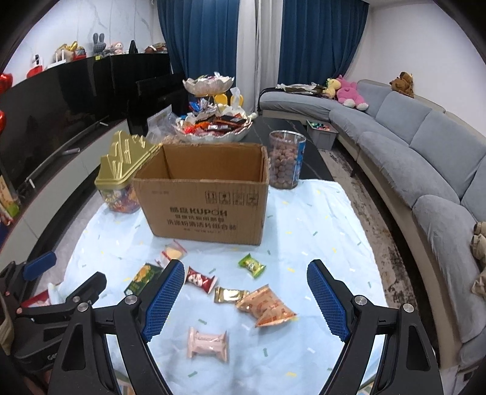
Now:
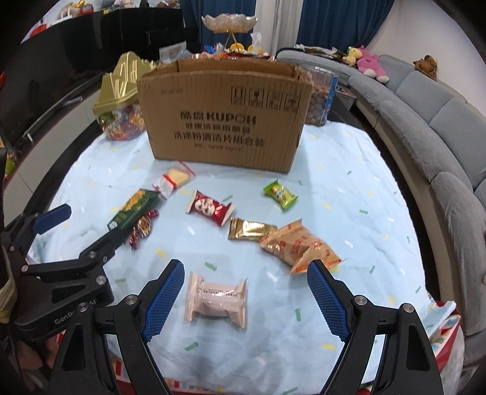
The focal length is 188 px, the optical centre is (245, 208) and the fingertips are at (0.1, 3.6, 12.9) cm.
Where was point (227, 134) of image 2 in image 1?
[207, 222]
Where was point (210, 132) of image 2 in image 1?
[194, 221]
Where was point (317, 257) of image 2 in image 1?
[274, 315]
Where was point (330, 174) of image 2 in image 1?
[297, 239]
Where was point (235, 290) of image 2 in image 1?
[219, 337]
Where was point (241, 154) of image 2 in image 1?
[220, 235]
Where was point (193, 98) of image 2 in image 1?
[178, 198]
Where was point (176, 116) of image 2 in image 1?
[167, 210]
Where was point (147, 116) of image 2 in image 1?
[144, 207]
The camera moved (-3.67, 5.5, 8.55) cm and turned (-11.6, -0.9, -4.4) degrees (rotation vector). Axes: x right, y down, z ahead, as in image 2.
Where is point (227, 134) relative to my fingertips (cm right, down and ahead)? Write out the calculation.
Same point in image 1: (207, 222)
Lens distortion: too large to triangulate
Estimated depth ≈ 24.2 cm
Right of the camera ≈ -2.4 cm
Down from the camera ≈ -10.3 cm
From the fingertips = (right, down, depth) - fingertips = (-2.4, -10.3, 24.2) - (0.1, 3.6, 12.9) = (-2.5, -13.9, 11.3) cm
Would the fingertips close on that exact spot? no
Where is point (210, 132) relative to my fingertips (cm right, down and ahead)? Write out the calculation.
Same point in image 1: (194, 221)
Lens distortion: too large to triangulate
Estimated depth ≈ 24.1 cm
Right of the camera ≈ -4.9 cm
Down from the camera ≈ -10.6 cm
From the fingertips = (right, down, depth) - fingertips = (-4.9, -10.6, 24.1) - (0.1, 3.6, 12.9) = (-5.0, -14.2, 11.2) cm
Would the fingertips close on that exact spot? no
